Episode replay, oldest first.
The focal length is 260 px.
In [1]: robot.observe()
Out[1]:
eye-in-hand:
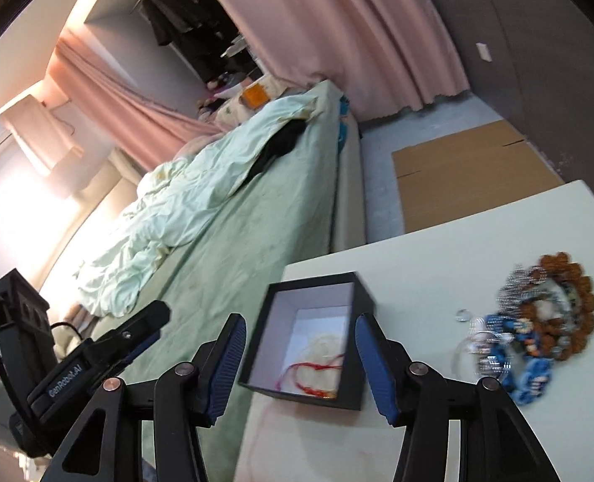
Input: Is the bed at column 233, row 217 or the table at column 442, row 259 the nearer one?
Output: the table
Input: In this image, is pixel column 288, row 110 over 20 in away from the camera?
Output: yes
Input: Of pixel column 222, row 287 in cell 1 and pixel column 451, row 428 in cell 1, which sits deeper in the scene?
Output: pixel column 222, row 287 in cell 1
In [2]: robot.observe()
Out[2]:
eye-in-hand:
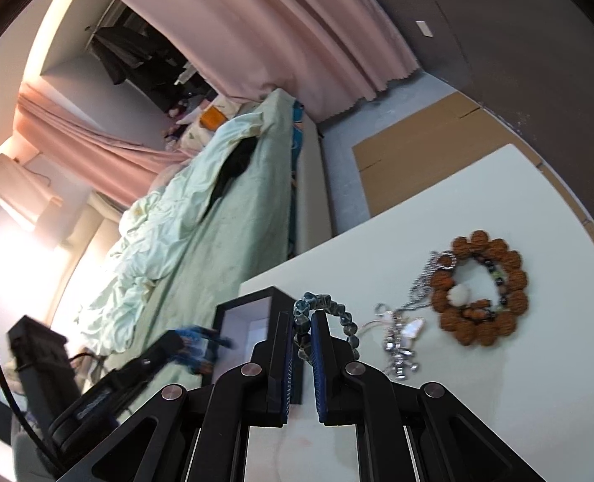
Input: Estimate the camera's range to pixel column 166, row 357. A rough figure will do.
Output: 6 in
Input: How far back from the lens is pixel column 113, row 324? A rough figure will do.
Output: 30 in
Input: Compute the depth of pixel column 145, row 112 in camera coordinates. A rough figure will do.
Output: 76 in
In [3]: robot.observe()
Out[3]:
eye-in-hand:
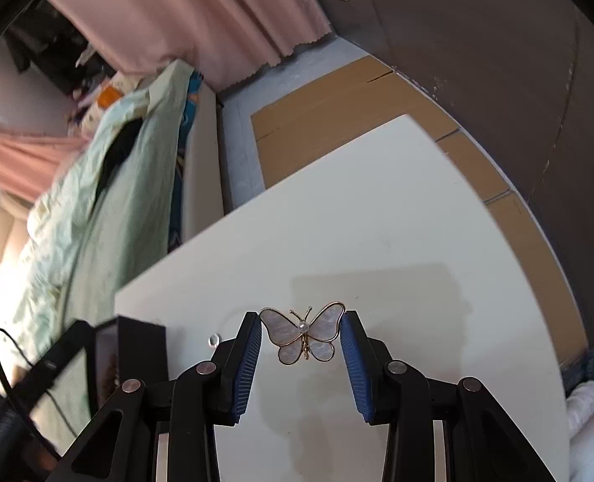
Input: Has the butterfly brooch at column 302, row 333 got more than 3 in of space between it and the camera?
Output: yes
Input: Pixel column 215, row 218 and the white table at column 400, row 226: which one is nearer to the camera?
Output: the white table at column 400, row 226
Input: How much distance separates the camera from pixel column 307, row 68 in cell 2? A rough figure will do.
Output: 48 in
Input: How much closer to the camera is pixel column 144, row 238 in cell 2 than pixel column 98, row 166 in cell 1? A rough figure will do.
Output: 28 in
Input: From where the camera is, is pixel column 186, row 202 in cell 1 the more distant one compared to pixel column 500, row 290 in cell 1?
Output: yes
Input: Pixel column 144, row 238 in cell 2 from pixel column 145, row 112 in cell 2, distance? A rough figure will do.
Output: 66 in
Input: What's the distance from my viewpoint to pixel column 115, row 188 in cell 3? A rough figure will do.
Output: 21 in
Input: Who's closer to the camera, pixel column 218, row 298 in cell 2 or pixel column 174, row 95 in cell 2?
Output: pixel column 218, row 298 in cell 2
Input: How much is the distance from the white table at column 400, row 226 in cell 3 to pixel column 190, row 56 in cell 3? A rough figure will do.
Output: 59 in
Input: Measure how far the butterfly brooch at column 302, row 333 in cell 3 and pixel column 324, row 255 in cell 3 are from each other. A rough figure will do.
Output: 3 in
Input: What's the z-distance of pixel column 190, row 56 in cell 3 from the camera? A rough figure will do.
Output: 41 in
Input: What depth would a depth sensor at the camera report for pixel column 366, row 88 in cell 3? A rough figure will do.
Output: 34 in
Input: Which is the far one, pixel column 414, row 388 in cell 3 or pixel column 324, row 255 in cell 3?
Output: pixel column 324, row 255 in cell 3
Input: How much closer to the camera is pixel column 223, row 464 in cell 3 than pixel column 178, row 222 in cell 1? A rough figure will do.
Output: 23 in
